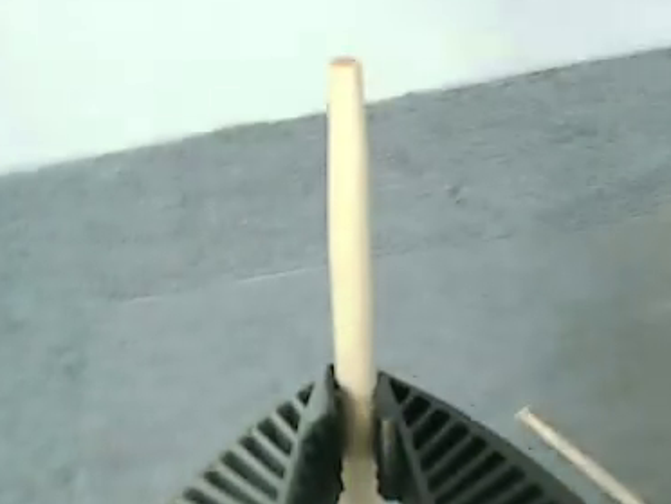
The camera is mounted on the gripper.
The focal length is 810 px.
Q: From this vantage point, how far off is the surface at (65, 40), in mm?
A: 435
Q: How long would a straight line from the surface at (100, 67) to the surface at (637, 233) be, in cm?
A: 29.7
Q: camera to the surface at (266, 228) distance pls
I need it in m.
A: 0.451
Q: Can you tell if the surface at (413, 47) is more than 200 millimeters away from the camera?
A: yep
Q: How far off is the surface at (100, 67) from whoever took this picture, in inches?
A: 17.8
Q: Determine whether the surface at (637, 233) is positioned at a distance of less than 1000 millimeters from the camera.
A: yep
